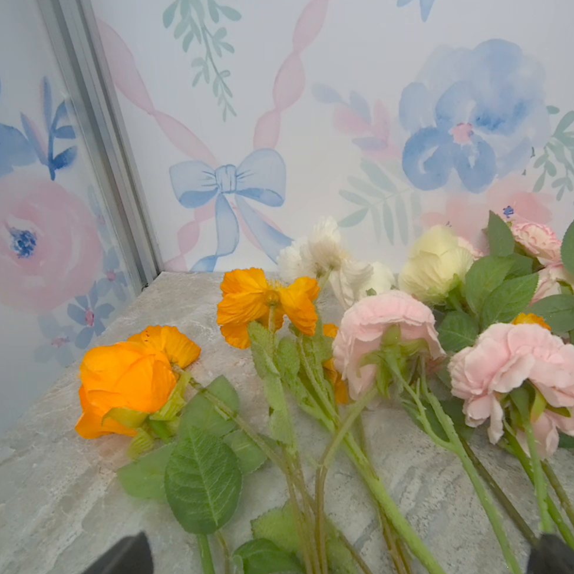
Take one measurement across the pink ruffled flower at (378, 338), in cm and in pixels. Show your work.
Physical size ≈ 7.2 cm
Edges: (333, 360), (433, 313)
Size in the image = √((433 − 333)² + (360 − 313)²) = 110 px
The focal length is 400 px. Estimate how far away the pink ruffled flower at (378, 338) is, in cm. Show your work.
Depth = focal length × physical size ÷ size in the image = 400 × 7.2 ÷ 110 = 26.2 cm
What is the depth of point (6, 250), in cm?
34.8
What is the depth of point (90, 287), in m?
0.448
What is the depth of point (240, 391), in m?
0.319
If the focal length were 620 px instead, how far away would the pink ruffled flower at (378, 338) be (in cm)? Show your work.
Depth = focal length × physical size ÷ size in the image = 620 × 7.2 ÷ 110 = 40.6 cm
